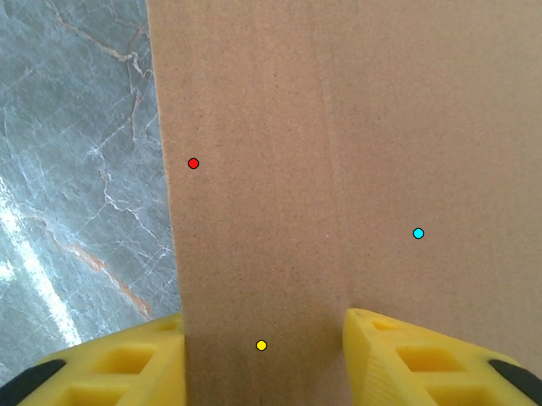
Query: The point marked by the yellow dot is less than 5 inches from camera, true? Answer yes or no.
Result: Yes.
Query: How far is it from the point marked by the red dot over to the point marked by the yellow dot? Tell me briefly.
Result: Roughly 2.1 inches in a straight line.
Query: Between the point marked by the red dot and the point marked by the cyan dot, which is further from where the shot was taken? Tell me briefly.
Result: The point marked by the cyan dot, by depth.
